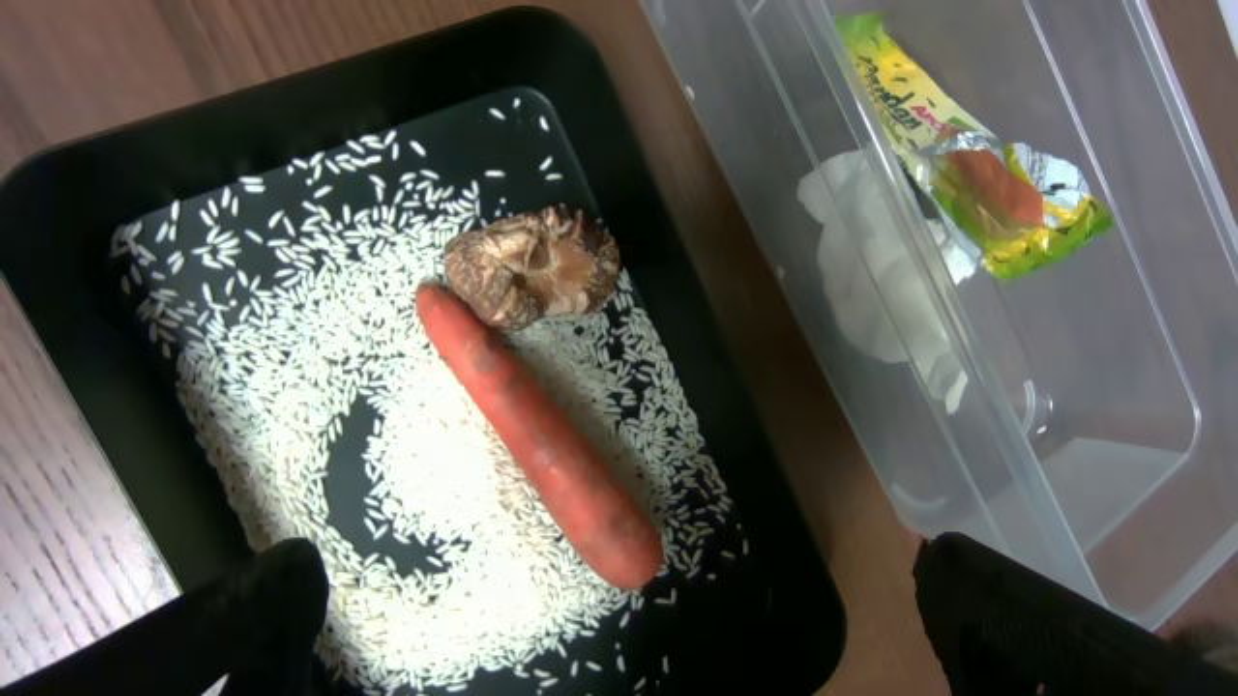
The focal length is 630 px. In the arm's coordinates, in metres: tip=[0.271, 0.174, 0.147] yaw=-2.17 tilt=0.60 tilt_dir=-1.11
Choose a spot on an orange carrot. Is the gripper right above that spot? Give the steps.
Orange carrot: pixel (538, 435)
Spot straight below the gripper: (493, 458)
Offset right in the image ≈ 0.013 m
Offset up in the image ≈ 0.010 m
Image right, in the arm's axes = (cos(yaw), sin(yaw)) = (cos(-2.17), sin(-2.17)) = (-0.564, -0.826)
Image up, in the arm's axes = (-sin(yaw), cos(yaw)) = (0.826, -0.564)
Move = offset right × image right + offset up × image up = 0.013 × (-0.564, -0.826) + 0.010 × (0.826, -0.564) = (0.001, -0.016) m
New position = tip + move = (0.271, 0.174) + (0.001, -0.016) = (0.272, 0.158) m
Distance to move = √(0.001² + (-0.016)²) = 0.016 m
Lined up (within 0.02 m)? 0.016 < 0.02, so yes
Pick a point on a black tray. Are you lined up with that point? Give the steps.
Black tray: pixel (117, 174)
Spot straight below the gripper: (493, 458)
Offset right in the image ≈ -0.117 m
Offset up in the image ≈ 0.092 m
Image right, in the arm's axes = (cos(yaw), sin(yaw)) = (cos(-2.17), sin(-2.17)) = (-0.564, -0.826)
Image up, in the arm's axes = (-sin(yaw), cos(yaw)) = (0.826, -0.564)
Move = offset right × image right + offset up × image up = -0.117 × (-0.564, -0.826) + 0.092 × (0.826, -0.564) = (0.142, 0.045) m
New position = tip + move = (0.271, 0.174) + (0.142, 0.045) = (0.413, 0.219) m
Distance to move = √(0.142² + 0.045²) = 0.149 m
Lined up (within 0.02 m)? 0.149 ≥ 0.02, so no
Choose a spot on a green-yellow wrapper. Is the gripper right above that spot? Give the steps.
Green-yellow wrapper: pixel (977, 165)
Spot straight below the gripper: (493, 458)
Offset right in the image ≈ 0.172 m
Offset up in the image ≈ 0.112 m
Image right, in the arm's axes = (cos(yaw), sin(yaw)) = (cos(-2.17), sin(-2.17)) = (-0.564, -0.826)
Image up, in the arm's axes = (-sin(yaw), cos(yaw)) = (0.826, -0.564)
Move = offset right × image right + offset up × image up = 0.172 × (-0.564, -0.826) + 0.112 × (0.826, -0.564) = (-0.004, -0.205) m
New position = tip + move = (0.271, 0.174) + (-0.004, -0.205) = (0.267, -0.031) m
Distance to move = √((-0.004)² + (-0.205)²) = 0.205 m
Lined up (within 0.02 m)? 0.205 ≥ 0.02, so no
